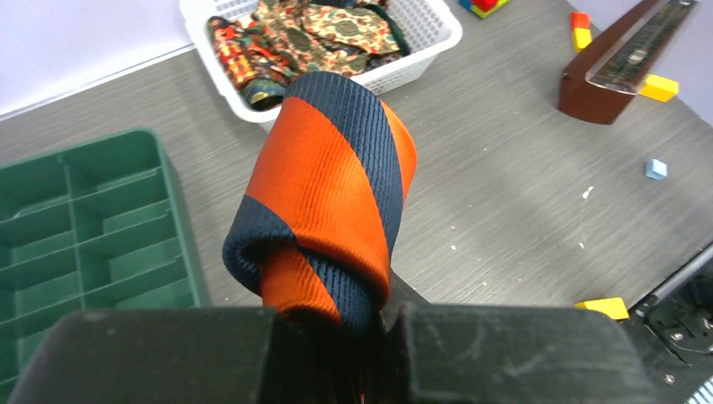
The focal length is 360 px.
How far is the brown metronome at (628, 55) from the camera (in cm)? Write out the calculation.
Real size ≈ 8.8 cm
Edge pixels: (602, 33), (648, 71)
Apparent size = √((648 − 602)² + (71 − 33)²) = 60 px
Distance from the camera = focal length × real size ÷ apparent size = 360 × 8.8 ÷ 60 = 52.8 cm
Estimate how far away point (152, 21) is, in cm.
57.2
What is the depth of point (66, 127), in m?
0.544
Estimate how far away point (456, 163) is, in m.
0.555
